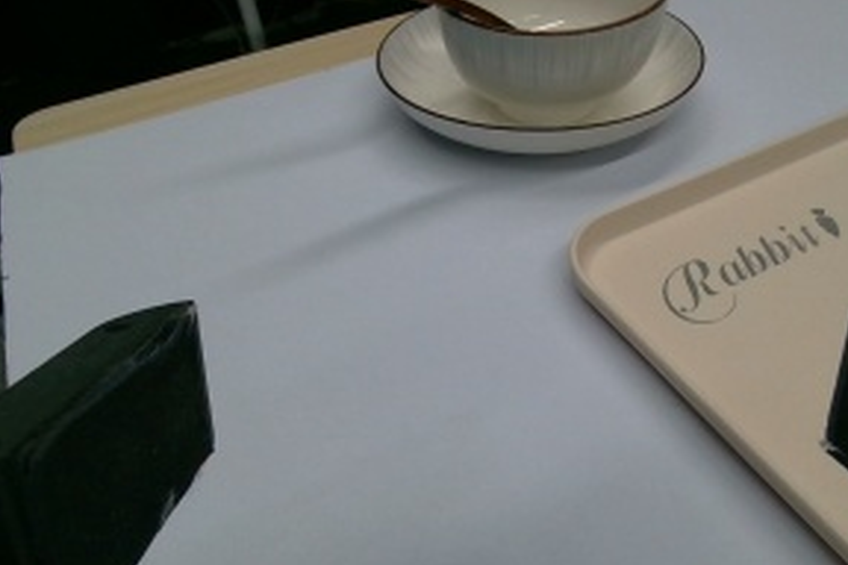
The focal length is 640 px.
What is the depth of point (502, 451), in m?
0.217
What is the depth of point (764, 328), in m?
0.247
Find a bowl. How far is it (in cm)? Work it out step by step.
Pixel: (546, 69)
Endpoints: (446, 47), (652, 47)
Size in the image = 652 - 446 = 206 px
Real size ≈ 9.8 cm
Depth = focal length × real size / size in the image = 640 × 9.8 / 206 = 30.4 cm
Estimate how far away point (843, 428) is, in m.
0.093
